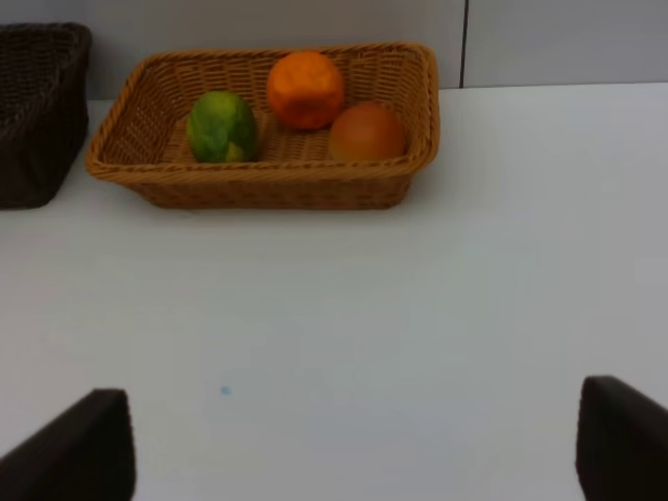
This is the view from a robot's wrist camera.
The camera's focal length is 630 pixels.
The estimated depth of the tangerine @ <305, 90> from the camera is 22.4 inches.
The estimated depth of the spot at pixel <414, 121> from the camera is 21.7 inches.
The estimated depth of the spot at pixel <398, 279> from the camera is 19.3 inches.
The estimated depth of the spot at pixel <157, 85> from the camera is 24.1 inches.
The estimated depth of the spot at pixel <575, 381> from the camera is 16.5 inches.
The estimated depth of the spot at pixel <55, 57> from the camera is 23.5 inches.
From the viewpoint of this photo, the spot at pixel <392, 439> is 15.8 inches away.
